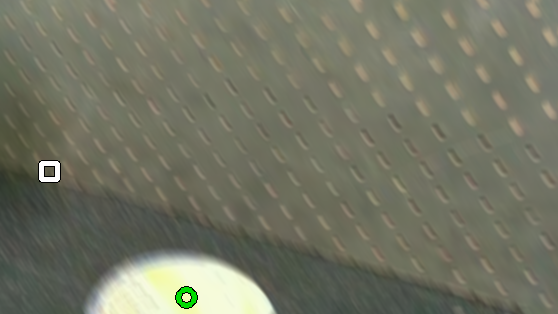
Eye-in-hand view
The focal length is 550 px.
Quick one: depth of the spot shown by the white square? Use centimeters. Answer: 41.1
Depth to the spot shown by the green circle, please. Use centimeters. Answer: 29.1
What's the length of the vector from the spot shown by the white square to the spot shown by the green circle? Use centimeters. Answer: 19.0
